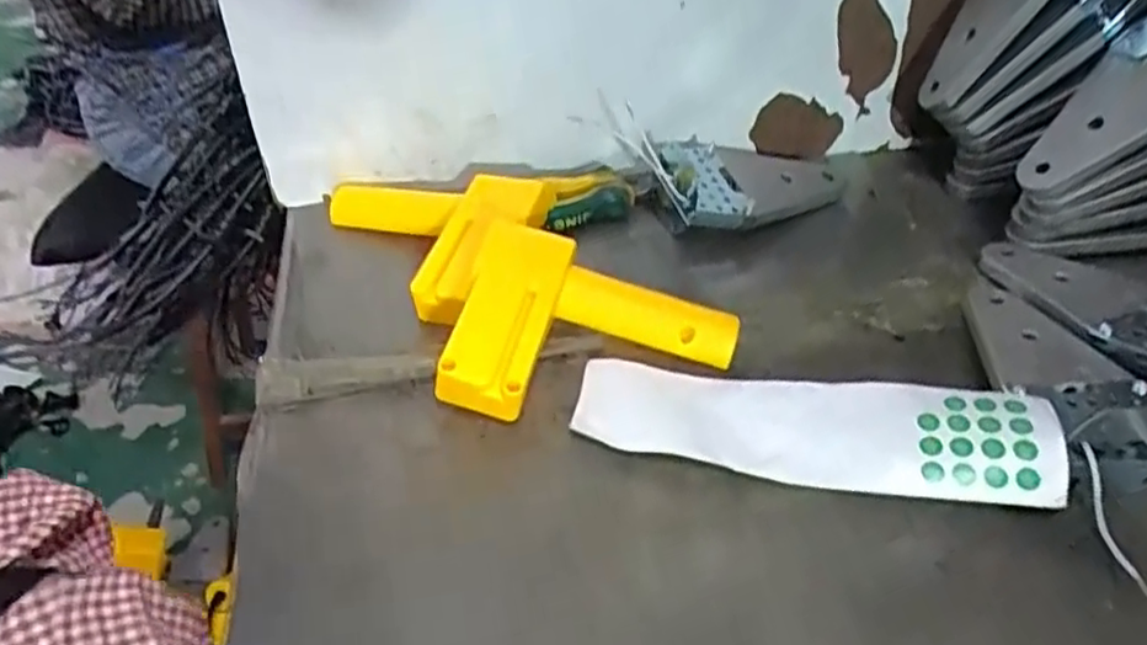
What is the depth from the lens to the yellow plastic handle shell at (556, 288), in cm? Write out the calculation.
Edges: (477, 261), (733, 357)
Real size parallel to the image plane: about 14.1 cm
Size in the image = sqrt((733 - 477)^2 + (357 - 261)^2) = 273 px
Focal length: about 800 px
Distance = focal length * real size / size in the image = 800 * 14.1 / 273 = 41.3 cm
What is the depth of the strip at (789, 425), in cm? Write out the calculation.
Edges: (572, 412), (1067, 452)
Real size parallel to the image plane: about 24.0 cm
Size in the image = sqrt((1067 - 572)^2 + (452 - 412)^2) = 497 px
Distance = focal length * real size / size in the image = 800 * 24.0 / 497 = 38.6 cm
